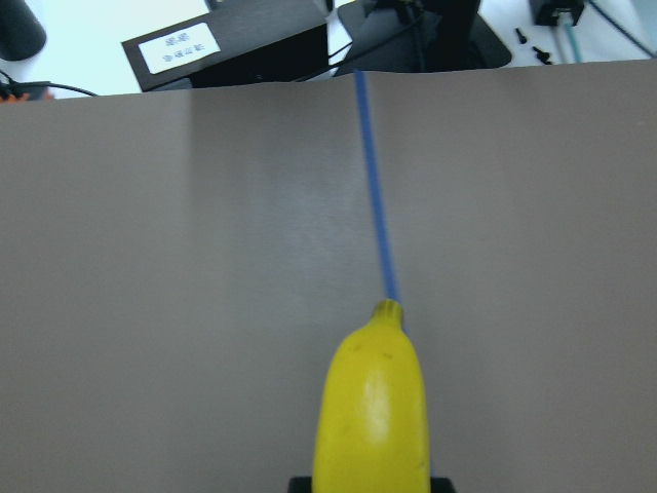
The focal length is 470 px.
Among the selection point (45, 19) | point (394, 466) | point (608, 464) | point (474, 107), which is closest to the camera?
point (394, 466)

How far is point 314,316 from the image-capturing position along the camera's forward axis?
374 mm

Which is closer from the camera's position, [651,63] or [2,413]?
[2,413]

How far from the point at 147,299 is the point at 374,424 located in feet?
0.953

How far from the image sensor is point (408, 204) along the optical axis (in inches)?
16.26

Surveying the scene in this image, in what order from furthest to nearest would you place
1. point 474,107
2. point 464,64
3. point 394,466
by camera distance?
point 464,64 → point 474,107 → point 394,466

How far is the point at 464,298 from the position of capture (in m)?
0.379

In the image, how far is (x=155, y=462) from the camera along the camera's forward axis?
0.333 metres

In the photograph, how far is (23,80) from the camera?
600 millimetres

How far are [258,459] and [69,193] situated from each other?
0.924 ft

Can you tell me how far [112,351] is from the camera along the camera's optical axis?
36.5 cm

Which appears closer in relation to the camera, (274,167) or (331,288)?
(331,288)

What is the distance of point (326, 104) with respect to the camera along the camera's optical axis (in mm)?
458

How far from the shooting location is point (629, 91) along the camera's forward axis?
462 mm

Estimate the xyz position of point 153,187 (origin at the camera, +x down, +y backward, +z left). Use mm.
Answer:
(-51, -423, 156)

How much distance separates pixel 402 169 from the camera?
427 millimetres

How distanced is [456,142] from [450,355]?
198mm

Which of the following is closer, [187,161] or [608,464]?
[608,464]

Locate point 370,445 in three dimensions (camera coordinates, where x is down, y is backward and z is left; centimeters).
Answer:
(5.8, -13.7, -1.2)

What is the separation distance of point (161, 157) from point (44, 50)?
33.6 cm

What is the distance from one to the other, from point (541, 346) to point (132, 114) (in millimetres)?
416

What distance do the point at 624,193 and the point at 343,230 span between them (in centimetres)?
25.0

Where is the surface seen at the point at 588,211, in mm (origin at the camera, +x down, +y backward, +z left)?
(-29, -409, -225)
